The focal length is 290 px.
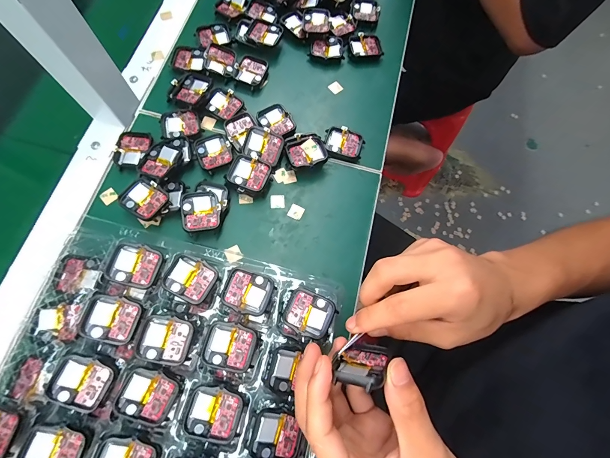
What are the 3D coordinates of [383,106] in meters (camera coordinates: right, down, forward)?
(0.100, -0.156, 0.377)

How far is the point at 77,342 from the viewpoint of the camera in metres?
0.25

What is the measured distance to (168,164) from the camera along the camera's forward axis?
1.036ft

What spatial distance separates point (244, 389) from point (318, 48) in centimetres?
40.8

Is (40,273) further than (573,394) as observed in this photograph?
Yes

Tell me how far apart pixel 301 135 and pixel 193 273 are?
0.632 ft

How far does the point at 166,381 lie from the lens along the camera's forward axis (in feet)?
0.82

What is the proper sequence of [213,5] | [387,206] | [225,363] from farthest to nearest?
[387,206], [213,5], [225,363]

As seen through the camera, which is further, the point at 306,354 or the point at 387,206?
the point at 387,206

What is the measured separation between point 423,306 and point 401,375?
4.7 centimetres

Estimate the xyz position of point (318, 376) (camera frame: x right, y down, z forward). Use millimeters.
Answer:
(9, 96, 191)

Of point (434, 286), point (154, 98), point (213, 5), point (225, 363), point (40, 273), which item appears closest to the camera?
point (434, 286)

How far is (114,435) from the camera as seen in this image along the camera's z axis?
0.23 m

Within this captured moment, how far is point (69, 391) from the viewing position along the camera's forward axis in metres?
0.24

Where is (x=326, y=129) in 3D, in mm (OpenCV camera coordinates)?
(27, -123, 364)

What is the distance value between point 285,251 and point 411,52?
1.892ft

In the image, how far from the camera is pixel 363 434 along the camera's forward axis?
0.22 meters

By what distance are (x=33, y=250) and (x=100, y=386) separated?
0.16 metres

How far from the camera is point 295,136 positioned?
340 millimetres

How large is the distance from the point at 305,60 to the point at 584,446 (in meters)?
0.49

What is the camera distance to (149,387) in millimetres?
249

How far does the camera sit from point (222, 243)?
1.029ft
